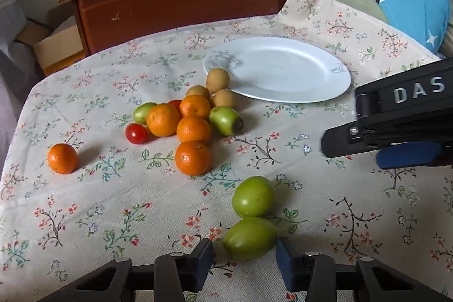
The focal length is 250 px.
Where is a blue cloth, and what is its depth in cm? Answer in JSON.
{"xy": [424, 17], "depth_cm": 24.1}
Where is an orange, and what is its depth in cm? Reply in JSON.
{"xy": [192, 157], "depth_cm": 20.0}
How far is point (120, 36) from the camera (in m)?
0.367
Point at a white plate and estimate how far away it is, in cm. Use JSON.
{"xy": [274, 69], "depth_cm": 33.1}
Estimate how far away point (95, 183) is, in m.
0.206
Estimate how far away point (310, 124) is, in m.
0.262
